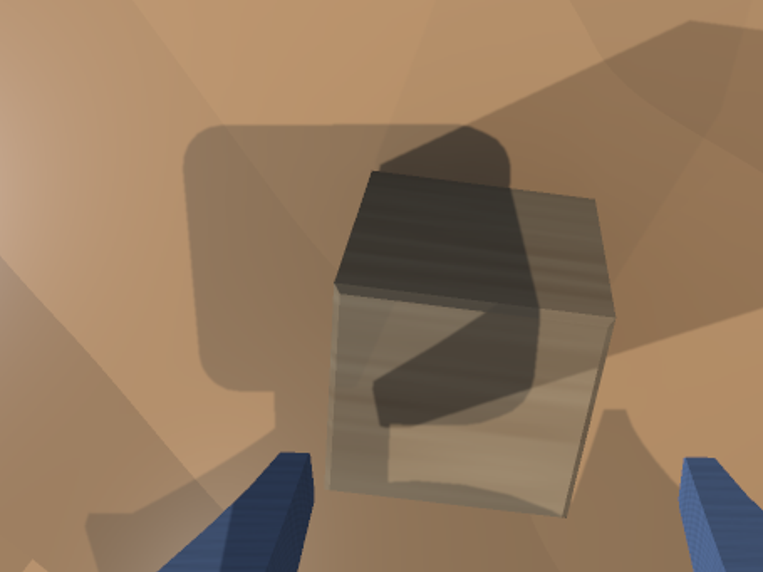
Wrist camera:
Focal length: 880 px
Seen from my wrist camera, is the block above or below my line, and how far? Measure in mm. 16 mm up
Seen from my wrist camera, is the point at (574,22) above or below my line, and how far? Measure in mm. 51 mm up
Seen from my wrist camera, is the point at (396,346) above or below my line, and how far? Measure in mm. 16 mm up
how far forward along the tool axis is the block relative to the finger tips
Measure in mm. 6 mm
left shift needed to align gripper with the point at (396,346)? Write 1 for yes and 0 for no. 1
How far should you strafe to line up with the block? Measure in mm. 4 mm to the left
